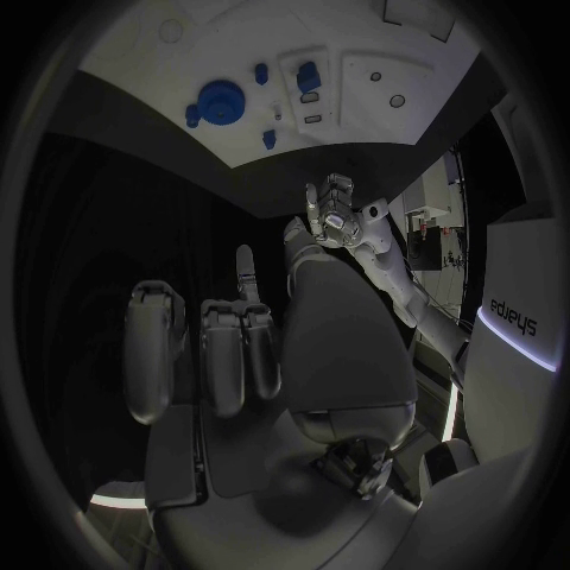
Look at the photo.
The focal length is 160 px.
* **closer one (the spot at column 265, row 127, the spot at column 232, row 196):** the spot at column 265, row 127
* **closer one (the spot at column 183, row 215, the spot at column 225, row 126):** the spot at column 225, row 126
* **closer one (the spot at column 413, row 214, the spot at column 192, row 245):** the spot at column 192, row 245
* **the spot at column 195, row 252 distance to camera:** 72 cm
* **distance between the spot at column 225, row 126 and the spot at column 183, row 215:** 58 cm
